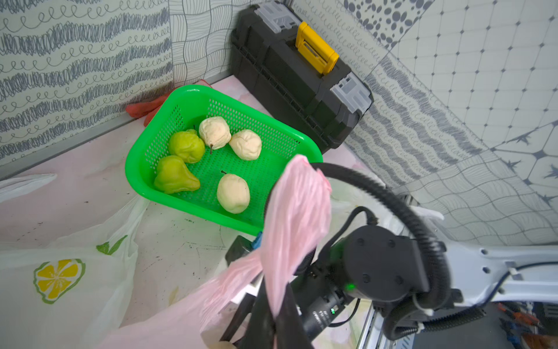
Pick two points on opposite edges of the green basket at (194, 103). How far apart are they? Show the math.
Real size ≈ 26.1 cm
Edge pixels: (197, 215), (250, 107)
Size in the image = √((250 − 197)² + (215 − 107)²) = 120 px
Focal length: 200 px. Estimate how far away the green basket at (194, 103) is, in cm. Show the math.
Distance = focal length × real size / size in the image = 200 × 26.1 / 120 = 43.5 cm
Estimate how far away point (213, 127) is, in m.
0.44
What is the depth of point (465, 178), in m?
0.58
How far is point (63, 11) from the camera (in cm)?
27.3
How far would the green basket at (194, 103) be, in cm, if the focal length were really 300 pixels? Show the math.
Distance = focal length × real size / size in the image = 300 × 26.1 / 120 = 65.2 cm
